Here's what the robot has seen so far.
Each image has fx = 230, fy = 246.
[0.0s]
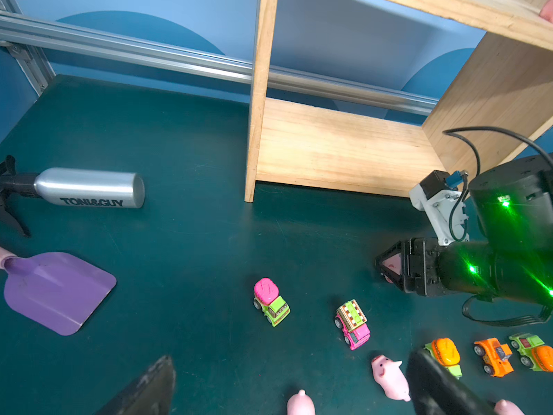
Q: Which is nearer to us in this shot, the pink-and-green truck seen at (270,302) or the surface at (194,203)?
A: pink-and-green truck seen at (270,302)
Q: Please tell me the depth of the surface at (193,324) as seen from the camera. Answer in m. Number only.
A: 0.272
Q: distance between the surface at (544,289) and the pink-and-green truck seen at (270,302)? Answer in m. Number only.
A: 0.247
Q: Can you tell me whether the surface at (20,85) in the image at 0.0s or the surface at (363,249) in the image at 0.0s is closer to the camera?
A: surface at (363,249) in the image at 0.0s
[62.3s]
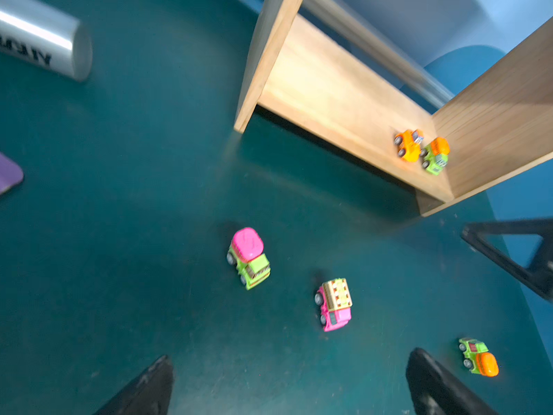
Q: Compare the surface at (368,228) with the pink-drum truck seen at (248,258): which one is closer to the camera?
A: pink-drum truck seen at (248,258)
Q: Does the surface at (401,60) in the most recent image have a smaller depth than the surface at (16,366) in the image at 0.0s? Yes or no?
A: no
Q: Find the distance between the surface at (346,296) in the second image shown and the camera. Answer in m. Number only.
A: 0.249
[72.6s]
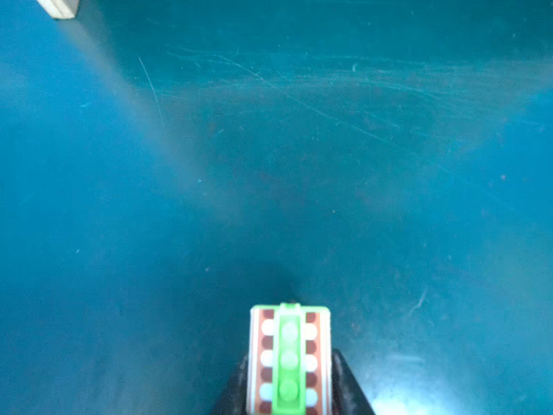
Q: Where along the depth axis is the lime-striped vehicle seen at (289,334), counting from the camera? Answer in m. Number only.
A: 0.072
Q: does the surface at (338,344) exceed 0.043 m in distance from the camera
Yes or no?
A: yes
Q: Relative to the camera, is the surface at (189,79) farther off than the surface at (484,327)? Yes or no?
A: yes
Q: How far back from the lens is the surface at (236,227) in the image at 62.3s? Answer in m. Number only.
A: 0.259
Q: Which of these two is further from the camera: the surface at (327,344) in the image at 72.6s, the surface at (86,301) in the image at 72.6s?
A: surface at (86,301) in the image at 72.6s
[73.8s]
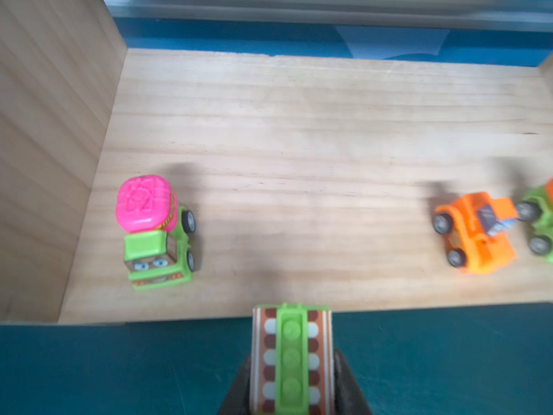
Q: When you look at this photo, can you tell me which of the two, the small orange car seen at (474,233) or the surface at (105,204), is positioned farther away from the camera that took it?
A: surface at (105,204)
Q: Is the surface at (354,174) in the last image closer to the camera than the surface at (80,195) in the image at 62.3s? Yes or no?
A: yes
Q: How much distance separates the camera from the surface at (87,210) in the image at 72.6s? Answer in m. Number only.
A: 0.116
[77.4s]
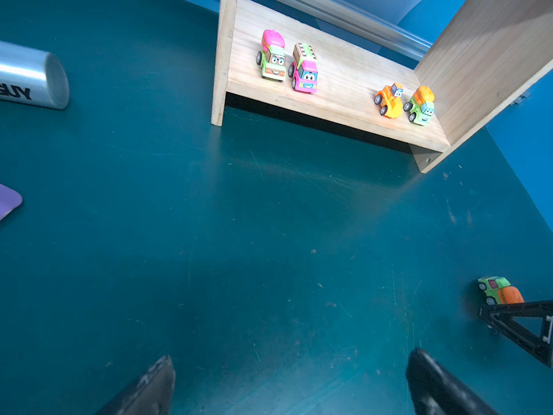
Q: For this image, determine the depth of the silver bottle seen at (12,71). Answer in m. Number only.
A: 0.230
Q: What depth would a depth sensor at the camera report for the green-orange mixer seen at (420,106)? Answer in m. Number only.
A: 0.360
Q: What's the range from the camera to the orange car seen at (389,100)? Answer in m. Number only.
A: 0.342
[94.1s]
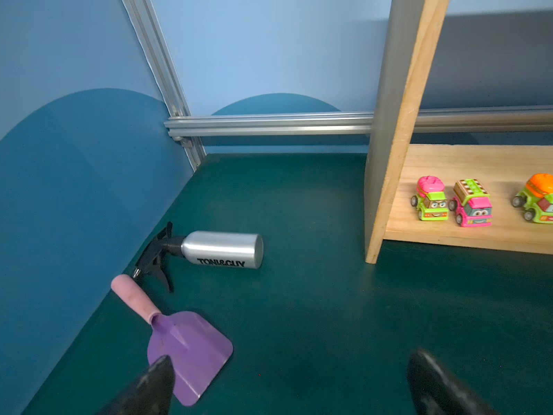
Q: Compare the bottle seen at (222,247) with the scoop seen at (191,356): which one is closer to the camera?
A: scoop
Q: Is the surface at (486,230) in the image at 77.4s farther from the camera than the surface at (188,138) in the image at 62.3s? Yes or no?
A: yes
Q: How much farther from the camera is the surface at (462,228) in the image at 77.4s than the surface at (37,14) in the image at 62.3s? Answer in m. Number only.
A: 0.181
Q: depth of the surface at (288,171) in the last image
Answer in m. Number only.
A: 0.496
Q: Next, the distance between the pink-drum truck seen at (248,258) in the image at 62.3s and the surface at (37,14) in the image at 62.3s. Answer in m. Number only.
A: 0.251
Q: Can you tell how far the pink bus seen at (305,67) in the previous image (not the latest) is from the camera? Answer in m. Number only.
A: 0.290
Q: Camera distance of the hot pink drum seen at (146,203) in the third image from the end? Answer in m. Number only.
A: 0.119
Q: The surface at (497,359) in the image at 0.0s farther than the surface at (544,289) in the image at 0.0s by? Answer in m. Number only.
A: 0.114
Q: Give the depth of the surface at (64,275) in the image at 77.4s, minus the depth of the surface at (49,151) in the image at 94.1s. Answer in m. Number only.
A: -0.138
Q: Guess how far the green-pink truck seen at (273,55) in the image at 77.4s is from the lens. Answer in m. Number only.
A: 0.283
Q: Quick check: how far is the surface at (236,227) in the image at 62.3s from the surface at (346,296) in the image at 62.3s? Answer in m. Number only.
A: 0.143
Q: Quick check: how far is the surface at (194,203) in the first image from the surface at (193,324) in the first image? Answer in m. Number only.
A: 0.171
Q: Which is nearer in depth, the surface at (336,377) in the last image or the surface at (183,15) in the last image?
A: surface at (336,377) in the last image
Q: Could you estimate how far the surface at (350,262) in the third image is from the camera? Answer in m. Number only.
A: 0.103
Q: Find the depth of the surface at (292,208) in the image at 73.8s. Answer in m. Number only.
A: 0.153
